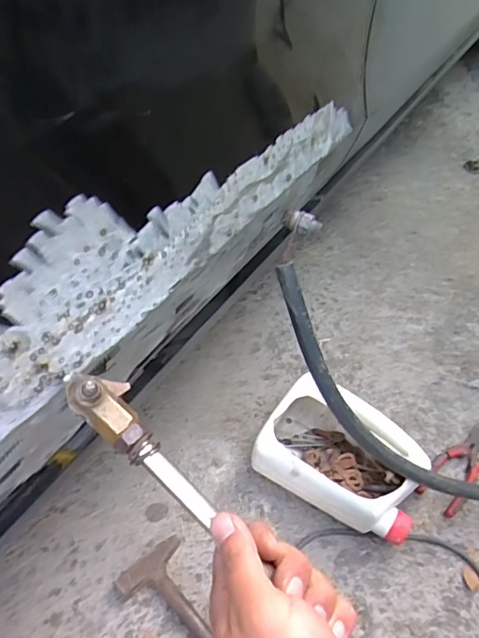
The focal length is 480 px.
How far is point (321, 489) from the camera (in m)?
0.662
